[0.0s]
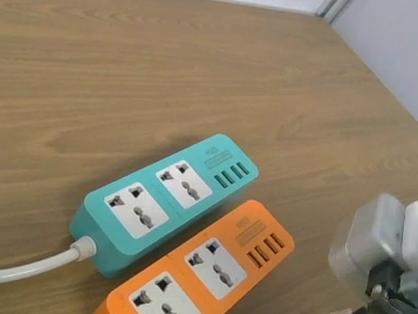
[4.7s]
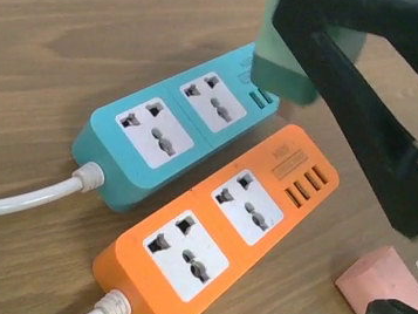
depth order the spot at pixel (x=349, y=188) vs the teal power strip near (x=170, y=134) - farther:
The spot at pixel (x=349, y=188).
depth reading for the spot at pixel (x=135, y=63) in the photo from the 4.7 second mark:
29.6 centimeters.
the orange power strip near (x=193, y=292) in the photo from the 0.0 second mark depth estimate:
27.3 centimeters.
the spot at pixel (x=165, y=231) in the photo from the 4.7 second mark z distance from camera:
21.2 centimeters.
